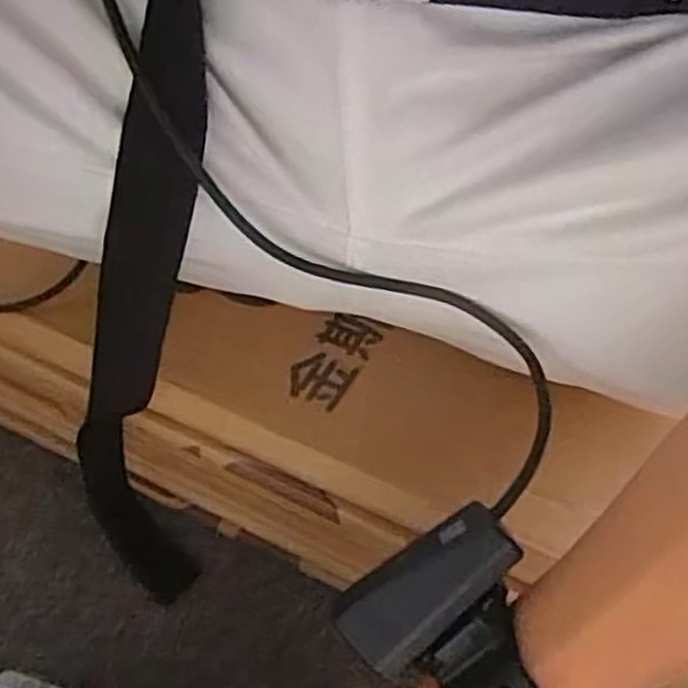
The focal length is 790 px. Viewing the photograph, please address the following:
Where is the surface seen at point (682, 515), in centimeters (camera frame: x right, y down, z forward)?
(10.3, 5.3, 23.9)

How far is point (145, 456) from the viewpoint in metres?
0.499

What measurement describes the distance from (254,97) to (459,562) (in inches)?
7.47

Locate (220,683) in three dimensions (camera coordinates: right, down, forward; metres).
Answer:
(-0.076, 0.207, 0.458)

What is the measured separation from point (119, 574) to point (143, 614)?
0.034 meters

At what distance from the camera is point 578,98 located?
292 mm

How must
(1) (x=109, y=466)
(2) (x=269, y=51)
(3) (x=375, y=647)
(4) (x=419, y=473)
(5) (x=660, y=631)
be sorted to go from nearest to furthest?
(5) (x=660, y=631) < (3) (x=375, y=647) < (2) (x=269, y=51) < (4) (x=419, y=473) < (1) (x=109, y=466)

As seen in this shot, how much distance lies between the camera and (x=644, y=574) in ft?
0.777

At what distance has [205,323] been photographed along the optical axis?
1.477 ft

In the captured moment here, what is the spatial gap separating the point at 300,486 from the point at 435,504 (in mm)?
76

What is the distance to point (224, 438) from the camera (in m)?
0.429

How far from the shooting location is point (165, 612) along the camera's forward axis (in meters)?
0.485

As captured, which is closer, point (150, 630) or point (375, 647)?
point (375, 647)

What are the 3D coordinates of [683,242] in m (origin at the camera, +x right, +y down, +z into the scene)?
(0.119, -0.034, 0.287)

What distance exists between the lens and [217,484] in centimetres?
49.2

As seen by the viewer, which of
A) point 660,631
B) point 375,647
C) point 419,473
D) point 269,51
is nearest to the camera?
point 660,631

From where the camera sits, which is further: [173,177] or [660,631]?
[173,177]

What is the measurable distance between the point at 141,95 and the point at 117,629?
1.075ft

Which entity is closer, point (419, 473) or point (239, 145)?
point (239, 145)

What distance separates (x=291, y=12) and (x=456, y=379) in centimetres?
20.6

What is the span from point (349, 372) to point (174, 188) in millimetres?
153

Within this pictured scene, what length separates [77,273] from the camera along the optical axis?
0.473 metres

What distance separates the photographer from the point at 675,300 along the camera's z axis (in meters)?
0.298
